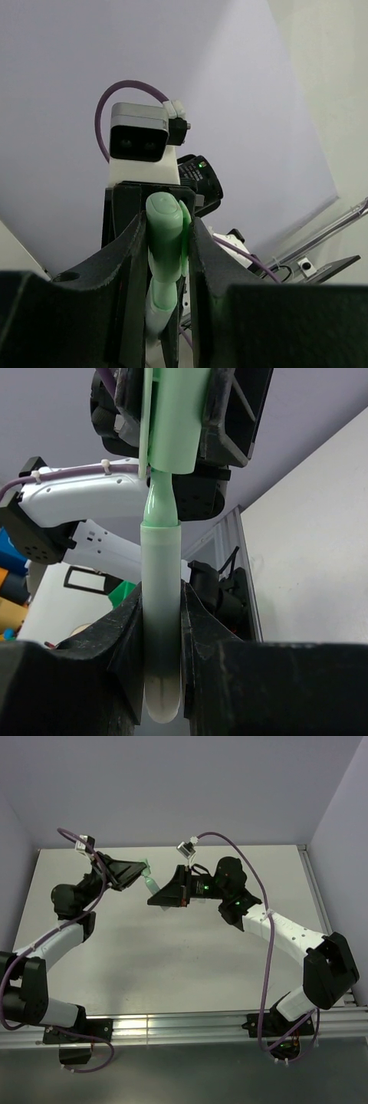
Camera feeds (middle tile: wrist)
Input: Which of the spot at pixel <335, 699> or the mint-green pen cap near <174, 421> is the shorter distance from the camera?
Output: the spot at pixel <335, 699>
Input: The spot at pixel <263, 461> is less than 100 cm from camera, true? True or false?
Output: true
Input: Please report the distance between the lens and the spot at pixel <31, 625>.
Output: ~215.2 cm
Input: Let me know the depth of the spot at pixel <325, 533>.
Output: ~51.0 cm
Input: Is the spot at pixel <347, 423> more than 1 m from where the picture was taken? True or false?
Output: false
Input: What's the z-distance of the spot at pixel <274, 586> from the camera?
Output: ~55.0 cm
